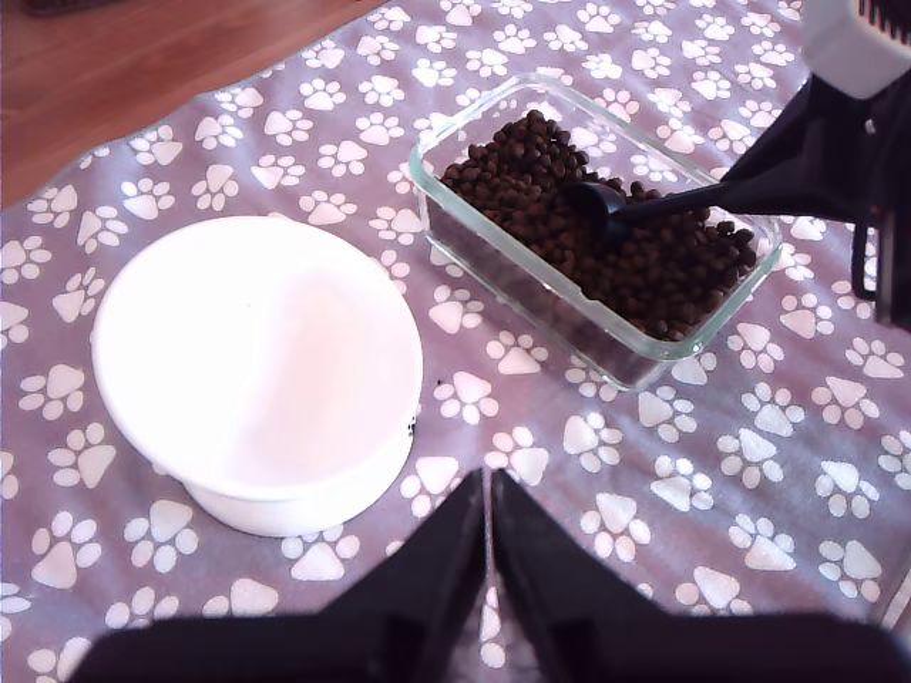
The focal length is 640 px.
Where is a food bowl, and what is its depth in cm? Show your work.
Position in the image: (255, 357)
Opposite edges: (140, 255), (395, 478)
Span in pixels = √((395 - 140)² + (478 - 255)²) = 339 px
Physical span ≈ 14.9 cm
Distance from the camera = focal length · physical span / span in pixels = 640 · 14.9 / 339 = 28.1 cm
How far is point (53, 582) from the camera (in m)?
0.28
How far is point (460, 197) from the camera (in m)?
0.33
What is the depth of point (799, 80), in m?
0.51
